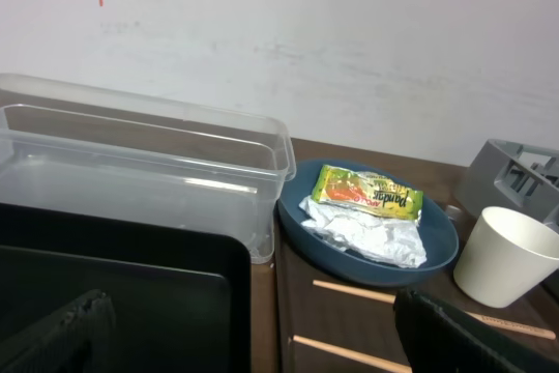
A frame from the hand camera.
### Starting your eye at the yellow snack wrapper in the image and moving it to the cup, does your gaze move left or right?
right

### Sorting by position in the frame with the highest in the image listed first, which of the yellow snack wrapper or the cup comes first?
the yellow snack wrapper

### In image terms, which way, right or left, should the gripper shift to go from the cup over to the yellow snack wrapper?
left

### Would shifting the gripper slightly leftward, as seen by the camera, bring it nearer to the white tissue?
no

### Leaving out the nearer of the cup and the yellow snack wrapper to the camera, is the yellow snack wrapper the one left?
yes

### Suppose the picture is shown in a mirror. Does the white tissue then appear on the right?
no

